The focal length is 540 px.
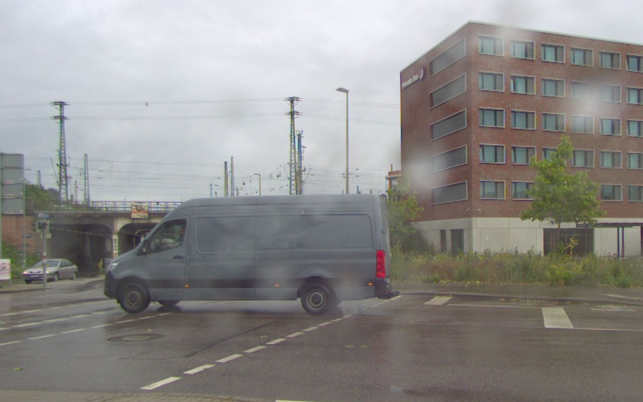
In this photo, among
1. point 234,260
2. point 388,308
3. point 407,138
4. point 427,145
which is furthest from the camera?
point 407,138

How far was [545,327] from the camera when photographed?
8.52 metres

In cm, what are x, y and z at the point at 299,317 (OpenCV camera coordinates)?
(-49, 249, 1192)

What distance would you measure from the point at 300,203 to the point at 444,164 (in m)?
40.0

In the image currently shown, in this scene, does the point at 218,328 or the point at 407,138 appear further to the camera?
the point at 407,138

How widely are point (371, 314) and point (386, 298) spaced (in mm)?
603

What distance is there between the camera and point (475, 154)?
4611cm

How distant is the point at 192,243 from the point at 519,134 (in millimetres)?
40955

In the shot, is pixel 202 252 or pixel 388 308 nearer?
pixel 388 308

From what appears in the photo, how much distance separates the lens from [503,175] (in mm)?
46770

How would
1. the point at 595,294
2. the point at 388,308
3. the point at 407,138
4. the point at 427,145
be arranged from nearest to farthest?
the point at 388,308 → the point at 595,294 → the point at 427,145 → the point at 407,138

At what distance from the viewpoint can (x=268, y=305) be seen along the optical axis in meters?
12.1

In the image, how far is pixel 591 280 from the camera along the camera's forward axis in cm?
1713

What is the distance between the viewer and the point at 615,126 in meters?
50.5

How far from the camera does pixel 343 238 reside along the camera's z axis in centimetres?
1187

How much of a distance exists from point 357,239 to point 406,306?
1.77 metres

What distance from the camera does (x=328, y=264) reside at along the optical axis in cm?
1188

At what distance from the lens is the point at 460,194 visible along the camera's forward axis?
156ft

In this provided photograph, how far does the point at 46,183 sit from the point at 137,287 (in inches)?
1871

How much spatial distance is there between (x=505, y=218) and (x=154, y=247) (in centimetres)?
3937

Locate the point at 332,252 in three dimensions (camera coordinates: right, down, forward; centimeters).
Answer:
(25, 109, 1191)

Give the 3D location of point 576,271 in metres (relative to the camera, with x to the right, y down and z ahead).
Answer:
(8.49, 2.22, 17.45)

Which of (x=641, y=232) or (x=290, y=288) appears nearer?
(x=290, y=288)
